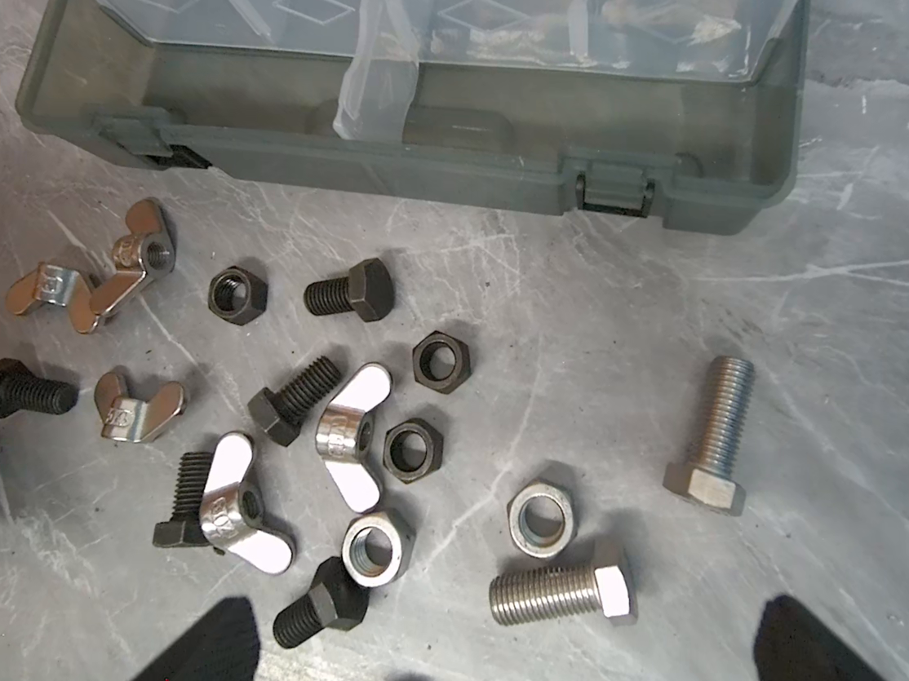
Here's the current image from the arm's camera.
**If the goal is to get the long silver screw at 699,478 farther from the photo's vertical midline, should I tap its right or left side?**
Left.

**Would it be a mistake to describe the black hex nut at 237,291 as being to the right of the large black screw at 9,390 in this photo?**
No.

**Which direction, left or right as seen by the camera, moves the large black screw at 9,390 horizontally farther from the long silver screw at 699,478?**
Left.

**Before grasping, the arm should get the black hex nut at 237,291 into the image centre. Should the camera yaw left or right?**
Left.

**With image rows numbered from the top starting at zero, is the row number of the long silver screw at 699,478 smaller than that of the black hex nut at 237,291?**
No.

